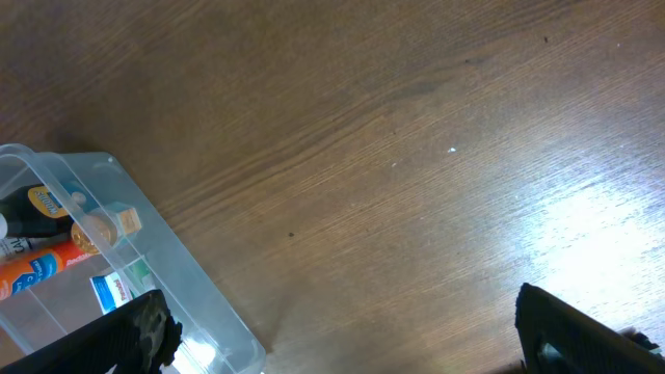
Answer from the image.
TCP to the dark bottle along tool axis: 19.2 centimetres
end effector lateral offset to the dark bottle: 27.1 centimetres to the left
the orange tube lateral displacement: 25.7 centimetres to the left
